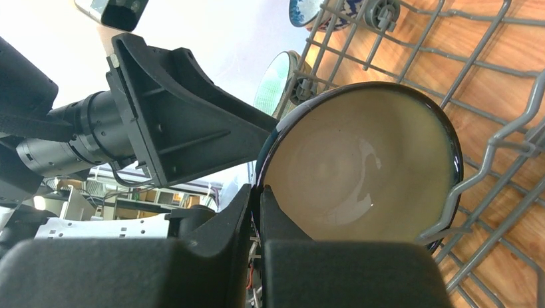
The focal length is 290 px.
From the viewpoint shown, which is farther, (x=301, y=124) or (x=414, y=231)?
(x=414, y=231)

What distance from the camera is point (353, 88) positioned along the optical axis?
0.134 metres

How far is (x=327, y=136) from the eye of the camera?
0.150 meters

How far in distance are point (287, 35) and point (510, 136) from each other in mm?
442

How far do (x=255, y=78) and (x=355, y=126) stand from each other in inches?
19.06

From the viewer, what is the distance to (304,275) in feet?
0.103

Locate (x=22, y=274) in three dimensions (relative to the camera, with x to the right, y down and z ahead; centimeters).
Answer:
(-2.8, 1.3, 3.1)

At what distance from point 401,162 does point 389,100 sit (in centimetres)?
4.1

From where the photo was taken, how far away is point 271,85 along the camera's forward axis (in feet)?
1.312

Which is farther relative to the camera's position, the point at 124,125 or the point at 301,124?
the point at 124,125

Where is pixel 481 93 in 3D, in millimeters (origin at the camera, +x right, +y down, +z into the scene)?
(143, -42, 196)

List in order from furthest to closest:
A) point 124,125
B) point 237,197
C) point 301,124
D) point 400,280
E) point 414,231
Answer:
point 124,125 → point 414,231 → point 301,124 → point 237,197 → point 400,280

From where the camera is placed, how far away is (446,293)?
3.2 centimetres

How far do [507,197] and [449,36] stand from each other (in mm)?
134

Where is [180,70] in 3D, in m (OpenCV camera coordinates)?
(-0.077, -0.070, 0.239)

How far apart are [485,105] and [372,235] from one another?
0.389 feet

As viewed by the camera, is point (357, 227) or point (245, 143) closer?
point (357, 227)

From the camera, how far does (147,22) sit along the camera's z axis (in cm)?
50.1

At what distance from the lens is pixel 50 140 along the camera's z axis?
21.0 cm

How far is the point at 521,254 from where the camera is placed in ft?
0.509

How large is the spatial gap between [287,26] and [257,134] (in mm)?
407

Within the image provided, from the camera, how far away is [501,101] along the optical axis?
18.3cm

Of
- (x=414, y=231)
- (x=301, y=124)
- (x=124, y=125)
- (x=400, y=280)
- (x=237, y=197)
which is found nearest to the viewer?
(x=400, y=280)
